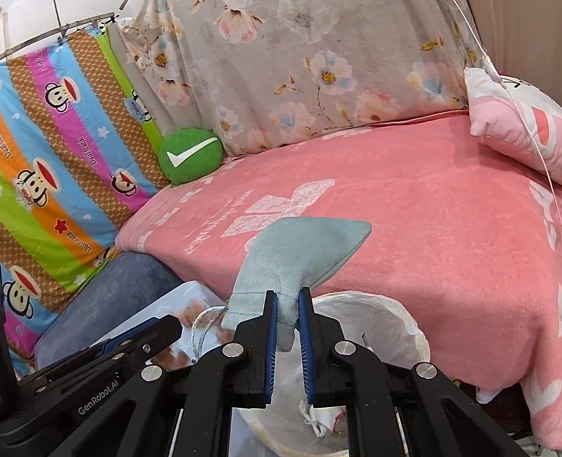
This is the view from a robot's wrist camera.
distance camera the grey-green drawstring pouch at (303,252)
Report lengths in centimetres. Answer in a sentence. The camera is 15.2 centimetres from the grey-green drawstring pouch at (303,252).
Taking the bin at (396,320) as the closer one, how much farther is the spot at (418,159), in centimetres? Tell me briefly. 23.1 centimetres more distance.
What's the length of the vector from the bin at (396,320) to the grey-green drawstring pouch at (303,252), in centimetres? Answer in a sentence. The distance is about 24.4 centimetres.
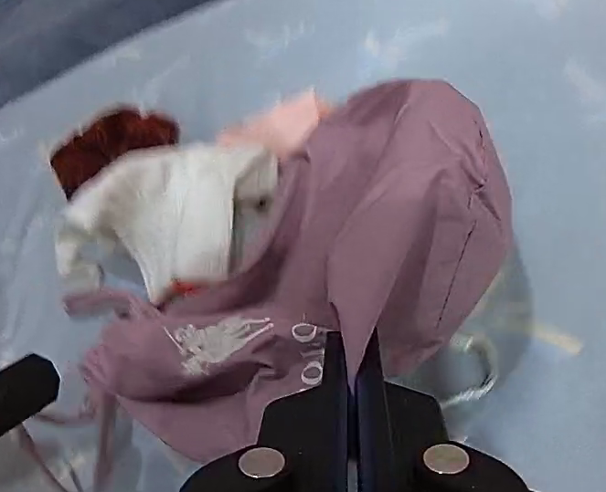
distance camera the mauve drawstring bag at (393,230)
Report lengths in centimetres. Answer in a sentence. The camera is 12.8 centimetres from the mauve drawstring bag at (393,230).
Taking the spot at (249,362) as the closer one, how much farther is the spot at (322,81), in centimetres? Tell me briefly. 15.3 centimetres more distance.
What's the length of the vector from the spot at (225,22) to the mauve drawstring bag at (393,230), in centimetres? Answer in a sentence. The distance is about 31.1 centimetres.
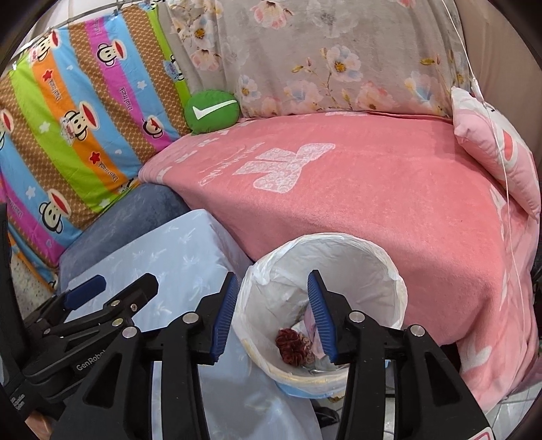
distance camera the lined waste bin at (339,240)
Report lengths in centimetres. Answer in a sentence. The camera is 35.2 centimetres from the lined waste bin at (339,240).
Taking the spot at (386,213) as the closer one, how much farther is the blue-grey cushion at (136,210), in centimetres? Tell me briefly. 44.3 centimetres more distance.
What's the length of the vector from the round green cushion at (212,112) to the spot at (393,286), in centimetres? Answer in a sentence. The distance is about 127.6 centimetres.
